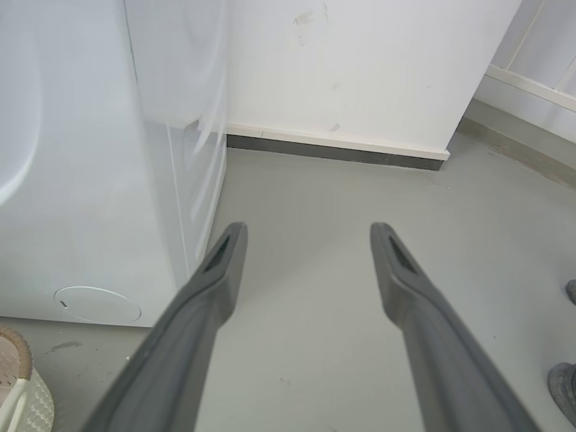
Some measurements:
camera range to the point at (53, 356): 471 mm.
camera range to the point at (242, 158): 924 mm.
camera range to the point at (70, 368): 463 mm.
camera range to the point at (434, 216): 837 mm.
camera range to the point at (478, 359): 62 mm.
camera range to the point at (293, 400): 464 mm.
